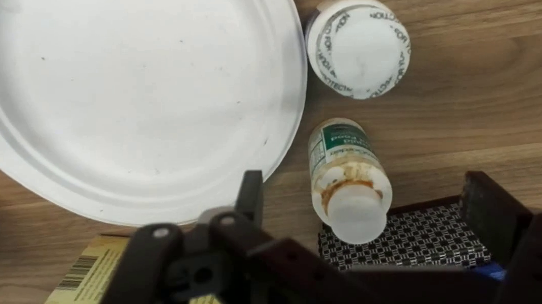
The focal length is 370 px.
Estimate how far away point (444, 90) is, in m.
0.252
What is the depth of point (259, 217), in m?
0.136
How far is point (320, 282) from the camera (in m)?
0.083
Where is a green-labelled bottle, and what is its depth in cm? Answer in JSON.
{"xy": [355, 166], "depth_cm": 18.9}
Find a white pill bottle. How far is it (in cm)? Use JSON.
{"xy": [362, 49], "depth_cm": 15.8}
